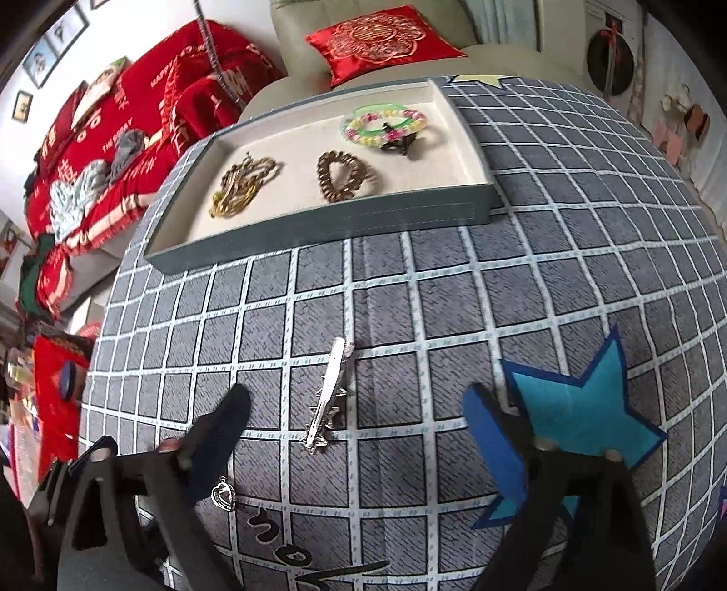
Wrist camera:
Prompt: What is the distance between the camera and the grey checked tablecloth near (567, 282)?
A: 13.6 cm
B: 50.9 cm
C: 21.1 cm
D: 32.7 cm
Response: A

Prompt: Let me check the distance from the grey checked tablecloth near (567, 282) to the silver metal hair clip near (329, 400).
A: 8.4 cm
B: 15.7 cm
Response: B

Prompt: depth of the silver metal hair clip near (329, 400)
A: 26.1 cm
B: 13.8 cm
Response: B

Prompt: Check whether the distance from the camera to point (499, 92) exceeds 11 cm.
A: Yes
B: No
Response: A

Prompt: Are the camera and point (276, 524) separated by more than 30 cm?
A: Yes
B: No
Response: B

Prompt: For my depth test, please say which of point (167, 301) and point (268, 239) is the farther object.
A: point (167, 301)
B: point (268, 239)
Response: A

